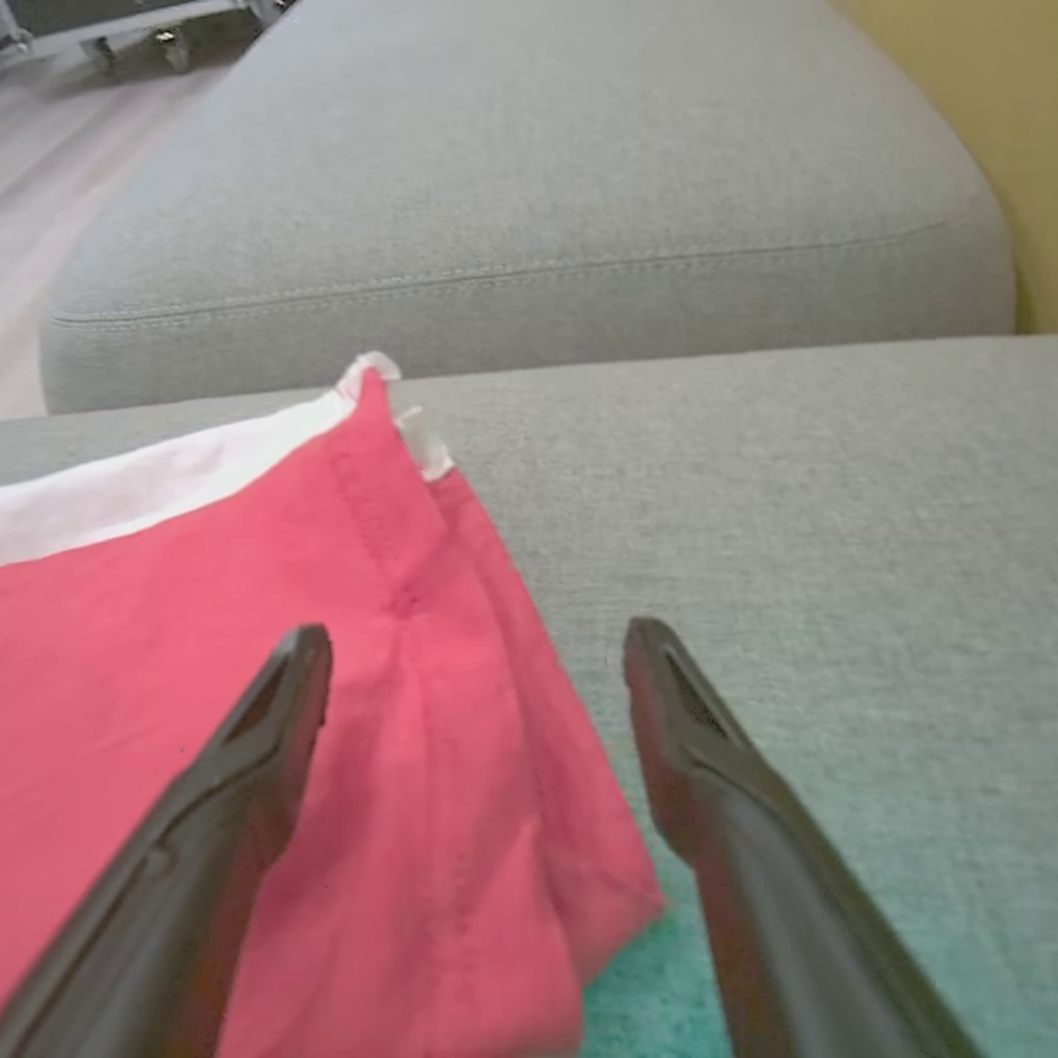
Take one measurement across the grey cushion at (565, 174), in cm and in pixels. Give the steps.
Physical span ≈ 49.8 cm
Edges: (105, 213), (957, 141)
Span in pixels = √((957 − 105)² + (213 − 141)²) = 855 px
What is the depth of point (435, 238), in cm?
37.7
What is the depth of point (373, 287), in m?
0.380
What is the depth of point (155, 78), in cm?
210.8
